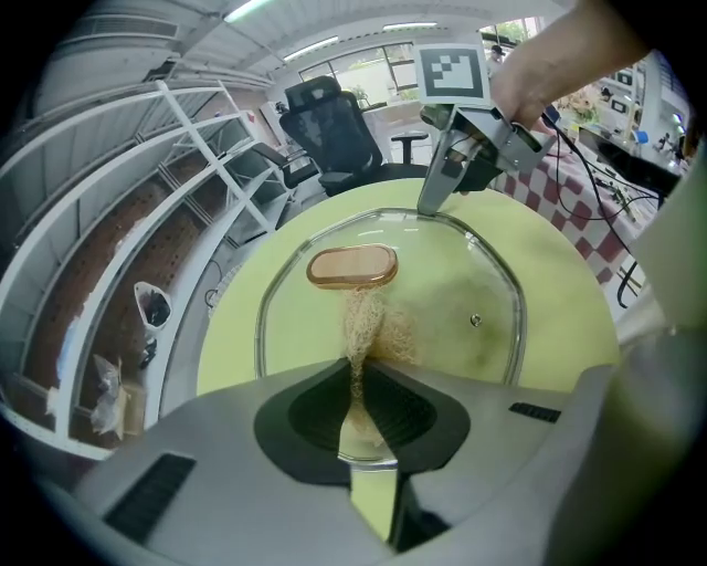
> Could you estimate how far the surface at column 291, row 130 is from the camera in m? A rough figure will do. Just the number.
0.75
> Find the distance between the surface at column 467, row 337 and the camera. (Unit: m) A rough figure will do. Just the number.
0.13
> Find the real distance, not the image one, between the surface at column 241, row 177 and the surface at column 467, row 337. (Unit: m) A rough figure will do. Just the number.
3.07
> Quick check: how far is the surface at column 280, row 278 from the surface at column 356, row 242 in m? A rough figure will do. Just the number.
0.13
